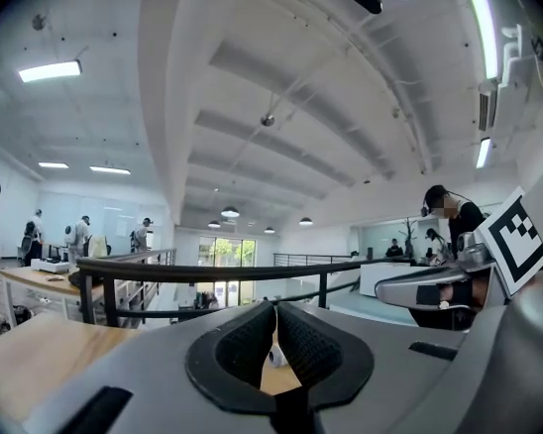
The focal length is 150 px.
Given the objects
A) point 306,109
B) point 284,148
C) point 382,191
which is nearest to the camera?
point 306,109

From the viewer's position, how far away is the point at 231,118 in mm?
3037

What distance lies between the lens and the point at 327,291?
1169 mm

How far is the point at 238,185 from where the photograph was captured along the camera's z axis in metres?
5.833

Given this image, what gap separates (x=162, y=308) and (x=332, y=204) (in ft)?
20.875

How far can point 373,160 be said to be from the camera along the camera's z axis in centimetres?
376.4

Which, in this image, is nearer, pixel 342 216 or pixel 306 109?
pixel 306 109

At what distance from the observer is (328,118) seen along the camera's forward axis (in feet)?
8.936

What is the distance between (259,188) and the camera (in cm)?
611.5

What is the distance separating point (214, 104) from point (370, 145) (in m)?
3.862

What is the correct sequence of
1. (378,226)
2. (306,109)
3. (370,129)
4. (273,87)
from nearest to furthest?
1. (273,87)
2. (306,109)
3. (370,129)
4. (378,226)

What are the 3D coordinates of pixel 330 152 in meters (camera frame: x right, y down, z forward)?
(1.694, -1.897, 4.035)

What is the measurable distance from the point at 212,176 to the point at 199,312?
17.371 ft

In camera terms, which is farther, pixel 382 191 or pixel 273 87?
pixel 382 191

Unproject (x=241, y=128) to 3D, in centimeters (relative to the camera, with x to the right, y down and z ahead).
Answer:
(-73.0, -216.7, 336.1)

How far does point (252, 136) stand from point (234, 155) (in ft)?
3.702

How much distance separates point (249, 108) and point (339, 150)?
103.78 inches

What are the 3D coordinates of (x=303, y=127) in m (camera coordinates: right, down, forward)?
(0.745, -2.108, 3.220)

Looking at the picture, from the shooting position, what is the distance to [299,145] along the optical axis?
153.27 inches

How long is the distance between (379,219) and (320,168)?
2.751 meters

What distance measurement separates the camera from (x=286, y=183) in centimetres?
570.2

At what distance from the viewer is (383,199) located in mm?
4603
